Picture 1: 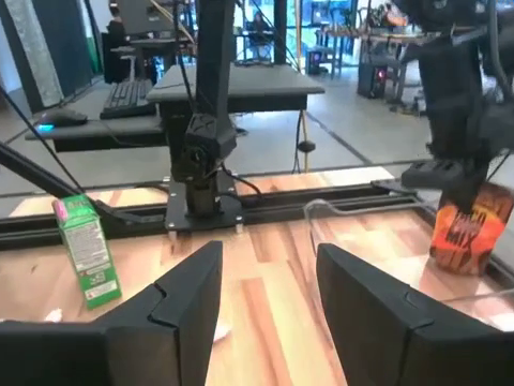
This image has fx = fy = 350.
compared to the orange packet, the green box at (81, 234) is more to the left in this shot.
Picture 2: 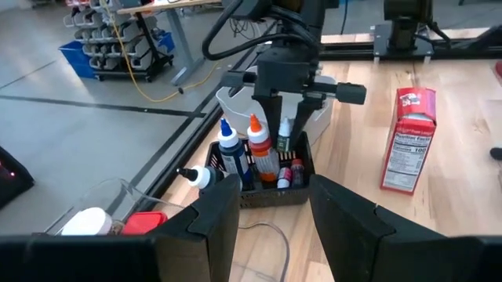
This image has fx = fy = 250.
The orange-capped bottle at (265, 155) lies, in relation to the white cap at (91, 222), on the right side of it in the image.
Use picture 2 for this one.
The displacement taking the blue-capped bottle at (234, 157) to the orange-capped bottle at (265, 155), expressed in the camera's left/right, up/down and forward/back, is 44 millimeters right, 3 millimeters up and 1 millimeter back.
